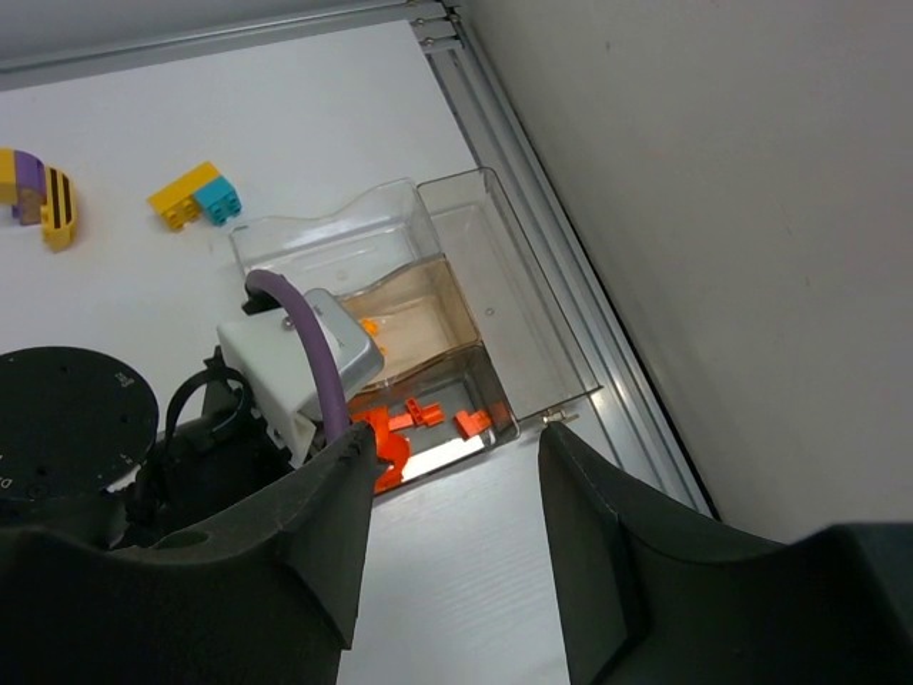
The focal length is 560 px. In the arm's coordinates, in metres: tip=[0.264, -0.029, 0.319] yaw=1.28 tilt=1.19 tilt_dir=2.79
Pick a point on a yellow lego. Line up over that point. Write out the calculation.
Yellow lego: at (176, 203)
Going straight down, the gripper lands at: (402, 511)
Gap right in the picture: about -0.201 m
Gap up in the picture: about 0.252 m
Picture right, in the arm's axes = (cos(yaw), sin(yaw)) = (cos(1.28), sin(1.28)) = (0.287, 0.958)
Picture up, in the arm's axes = (-sin(yaw), cos(yaw)) = (-0.958, 0.287)
Move = gap right * picture right + gap up * picture up = -0.201 * (0.287, 0.958) + 0.252 * (-0.958, 0.287) = (-0.299, -0.120) m
Target = tip + move = (0.264, -0.029) + (-0.299, -0.120) = (-0.035, -0.149) m
Length of the move = sqrt((-0.299)^2 + (-0.120)^2) = 0.322 m
Already lined up (within 0.02 m)? 0.322 >= 0.02, so no
